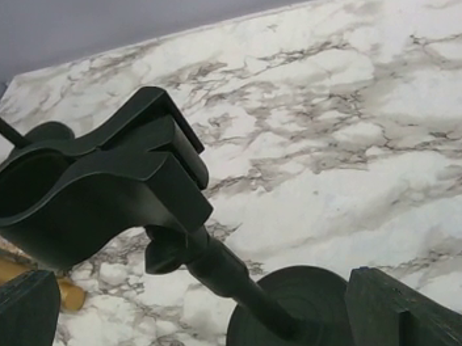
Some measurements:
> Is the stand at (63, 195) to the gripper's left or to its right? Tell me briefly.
Looks like left.
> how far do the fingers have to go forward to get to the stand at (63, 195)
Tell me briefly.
Close to 2.3 in.
